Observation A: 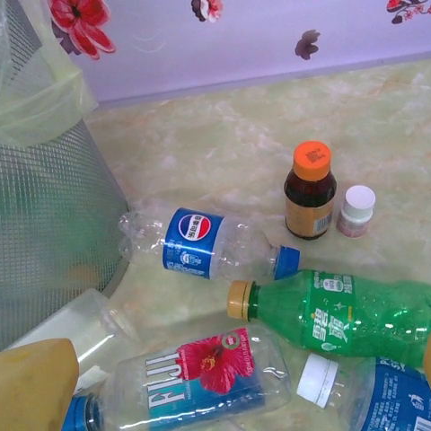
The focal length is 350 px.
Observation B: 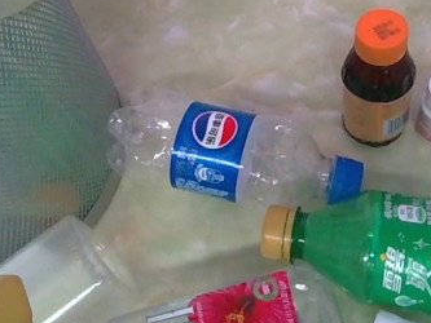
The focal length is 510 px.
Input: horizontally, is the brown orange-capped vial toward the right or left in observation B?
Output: right
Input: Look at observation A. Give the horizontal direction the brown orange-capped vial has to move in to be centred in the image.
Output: left
